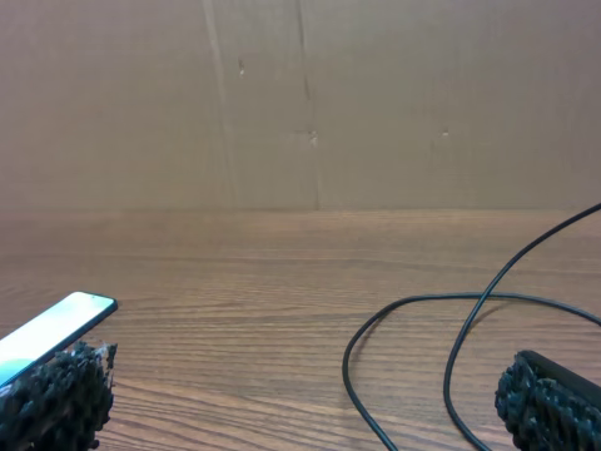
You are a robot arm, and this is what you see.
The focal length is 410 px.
Query: Tell me the distance from the camera to pixel (470, 357). Measure in meters. Tell me briefly.
Result: 0.332 metres or so.
Query: Would you say pixel (8, 98) sits under 0.46 metres away from the camera?
Result: no
Query: Which one is closer to the lens, pixel (90, 233) or pixel (213, 322), in this image? Tell me briefly.
Result: Pixel (213, 322).
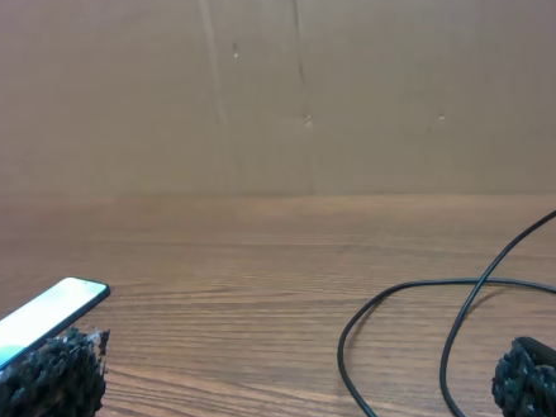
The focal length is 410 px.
Query: Tell me the distance from the camera to pixel (158, 108). Measure in meters. Tell me briefly.
Result: 0.691 metres or so.
Query: Would you say pixel (530, 287) sits under 0.59 metres away from the camera?
Result: yes
Query: Which one is closer to the lens, pixel (194, 351) or pixel (291, 207), in this image? Tell me briefly.
Result: Pixel (194, 351).
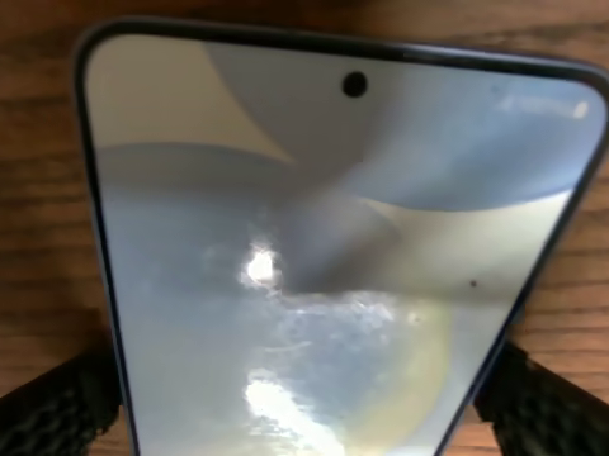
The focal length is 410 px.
Query: Tell me the distance from the camera to pixel (329, 227). Measure in meters. Tell me briefly.
Result: 0.068 metres or so.
Query: Would you say pixel (202, 342) sits under 0.2 metres away from the camera?
Result: yes
